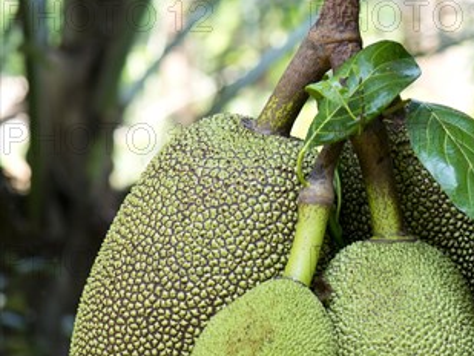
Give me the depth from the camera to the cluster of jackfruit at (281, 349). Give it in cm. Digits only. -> 149.0
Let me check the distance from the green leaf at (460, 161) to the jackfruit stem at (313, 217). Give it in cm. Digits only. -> 14.6
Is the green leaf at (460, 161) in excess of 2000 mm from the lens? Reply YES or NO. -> NO
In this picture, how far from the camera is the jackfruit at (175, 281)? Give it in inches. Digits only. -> 62.7
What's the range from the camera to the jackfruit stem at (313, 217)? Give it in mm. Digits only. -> 1587
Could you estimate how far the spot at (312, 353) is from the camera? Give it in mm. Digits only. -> 1502
